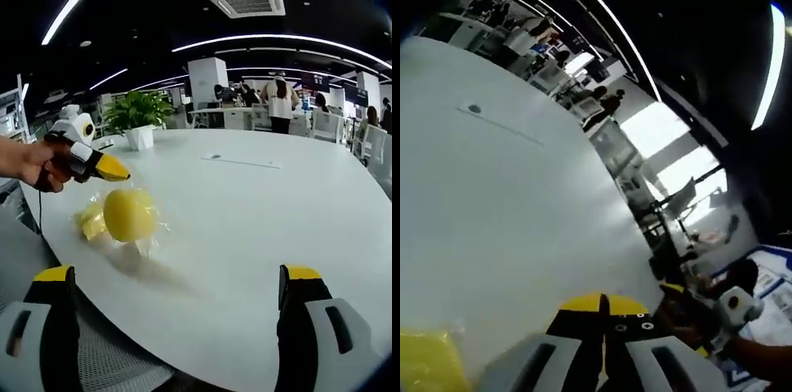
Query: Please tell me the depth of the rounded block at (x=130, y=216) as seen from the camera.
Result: The camera is 21.0 cm from the rounded block at (x=130, y=216).
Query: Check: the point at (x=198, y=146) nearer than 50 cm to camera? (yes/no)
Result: No.
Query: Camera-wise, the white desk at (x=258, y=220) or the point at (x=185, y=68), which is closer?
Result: The white desk at (x=258, y=220), I think.
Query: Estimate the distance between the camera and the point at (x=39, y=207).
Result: 43.9 cm or so.
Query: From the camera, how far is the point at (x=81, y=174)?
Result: Somewhere near 22.3 cm.
